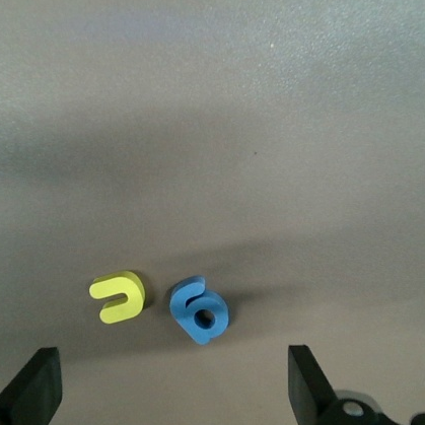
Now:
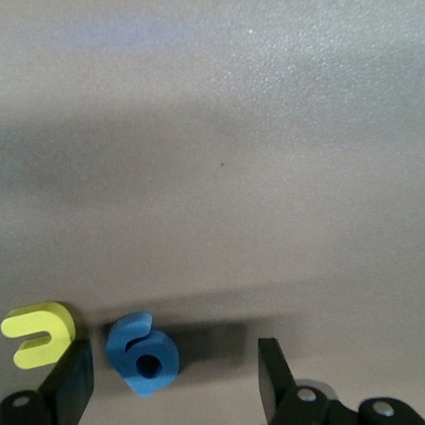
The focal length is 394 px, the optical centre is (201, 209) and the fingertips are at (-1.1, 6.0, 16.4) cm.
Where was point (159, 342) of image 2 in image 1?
[212, 300]
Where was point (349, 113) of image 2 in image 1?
[357, 104]
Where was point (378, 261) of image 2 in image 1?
[391, 225]
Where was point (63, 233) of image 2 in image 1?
[132, 215]
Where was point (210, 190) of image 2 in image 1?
[246, 174]
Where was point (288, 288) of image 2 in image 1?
[315, 251]
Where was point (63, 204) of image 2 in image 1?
[131, 192]
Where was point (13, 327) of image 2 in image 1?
[98, 290]
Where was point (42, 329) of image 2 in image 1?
[120, 291]
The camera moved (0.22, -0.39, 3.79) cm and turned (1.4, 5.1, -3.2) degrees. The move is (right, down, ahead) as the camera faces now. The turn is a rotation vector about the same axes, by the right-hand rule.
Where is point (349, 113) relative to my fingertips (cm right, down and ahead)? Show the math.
Match in image 1: (357, 104)
Lens distortion: small
Without the rotation = (357, 104) rotated by (-1.4, -5.1, 3.2) degrees = (322, 125)
Disparity in x = 322 − 349 = -27 px
Pixels from centre = 322 − 201 = 121 px
Depth = (focal length × move right − pixels from centre × move ahead) / disparity = (394 × 0.22 − 121 × 3.79) / (-27) = (86.68 − 458.59) / (-27) = -371.91 / (-27) = 13.8 cm
Right of the camera = (x − centre x) × depth / focal length = (349 − 201) × 13.8 / 394 = 5.2 cm
Down from the camera = (y − centre y) × depth / focal length = (113 − 209) × 13.8 / 394 = -3.4 cm
Offset = (right, down, depth) − fingertips = (5.2, -3.4, 13.8) − (-1.1, 6.0, 16.4) = (6.3, -9.4, -2.6) cm
Is that point where the fingertips would close? no
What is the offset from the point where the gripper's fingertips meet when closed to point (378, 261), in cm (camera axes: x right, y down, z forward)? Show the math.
Match in image 1: (391, 225)
Lens distortion: small
Without the rotation = (391, 225) rotated by (-1.4, -5.1, 3.2) degrees = (348, 243)
Disparity in x = 348 − 378 = -30 px
Pixels from centre = 348 − 201 = 147 px
Depth = (focal length × move right − pixels from centre × move ahead) / disparity = (394 × 0.22 − 147 × 3.79) / (-30) = (86.68 − 557.13) / (-30) = -470.45 / (-30) = 15.7 cm
Right of the camera = (x − centre x) × depth / focal length = (378 − 201) × 15.7 / 394 = 7.1 cm
Down from the camera = (y − centre y) × depth / focal length = (261 − 209) × 15.7 / 394 = 2.1 cm
Offset = (right, down, depth) − fingertips = (7.1, 2.1, 15.7) − (-1.1, 6.0, 16.4) = (8.2, -3.9, -0.7) cm
Is that point where the fingertips would close? no
